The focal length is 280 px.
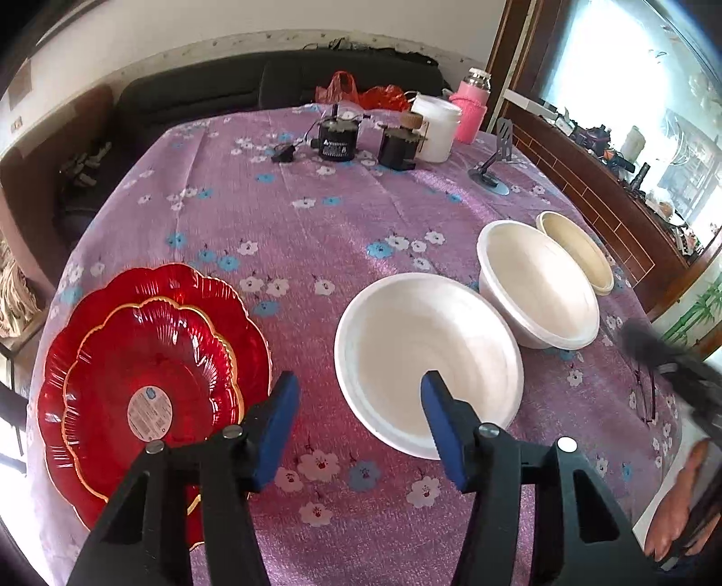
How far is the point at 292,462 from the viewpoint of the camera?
0.16 m

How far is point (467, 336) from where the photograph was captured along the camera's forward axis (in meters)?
0.20

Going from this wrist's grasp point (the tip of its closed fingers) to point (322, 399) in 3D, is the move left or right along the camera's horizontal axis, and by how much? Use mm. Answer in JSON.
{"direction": "left", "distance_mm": 26}

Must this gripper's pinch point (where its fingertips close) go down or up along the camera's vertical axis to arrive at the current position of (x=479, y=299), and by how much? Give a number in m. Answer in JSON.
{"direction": "up", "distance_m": 0.038}

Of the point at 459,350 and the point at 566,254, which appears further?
the point at 566,254

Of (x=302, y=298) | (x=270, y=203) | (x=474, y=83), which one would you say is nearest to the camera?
(x=302, y=298)

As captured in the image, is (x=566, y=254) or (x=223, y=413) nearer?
(x=223, y=413)

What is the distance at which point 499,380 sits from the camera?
179 millimetres

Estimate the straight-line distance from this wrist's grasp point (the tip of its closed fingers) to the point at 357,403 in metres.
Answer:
0.03

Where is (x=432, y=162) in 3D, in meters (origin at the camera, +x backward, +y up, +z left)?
(-0.427, 0.246, -0.125)

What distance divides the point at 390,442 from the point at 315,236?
0.21m

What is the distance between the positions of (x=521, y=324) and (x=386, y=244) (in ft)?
0.50

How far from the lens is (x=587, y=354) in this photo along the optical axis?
0.798 ft

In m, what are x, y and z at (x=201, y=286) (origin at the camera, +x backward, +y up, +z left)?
(-0.176, 0.012, 0.114)

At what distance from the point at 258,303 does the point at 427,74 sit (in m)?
1.60

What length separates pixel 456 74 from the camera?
1262 millimetres

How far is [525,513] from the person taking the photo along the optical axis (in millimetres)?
143

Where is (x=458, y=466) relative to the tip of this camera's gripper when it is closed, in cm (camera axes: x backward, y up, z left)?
(6.4, -1.2, -2.8)

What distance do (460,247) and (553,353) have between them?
16.0cm

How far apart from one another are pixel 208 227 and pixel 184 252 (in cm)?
4.2

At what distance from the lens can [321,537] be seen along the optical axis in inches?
5.04

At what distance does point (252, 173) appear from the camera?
0.34 meters

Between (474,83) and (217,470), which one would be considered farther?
(474,83)

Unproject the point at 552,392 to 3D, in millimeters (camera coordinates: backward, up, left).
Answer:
(-212, -86, -187)

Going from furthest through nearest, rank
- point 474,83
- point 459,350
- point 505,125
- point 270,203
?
point 474,83, point 505,125, point 270,203, point 459,350

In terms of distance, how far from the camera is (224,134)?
1.367 feet

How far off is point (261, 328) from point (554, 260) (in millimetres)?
314
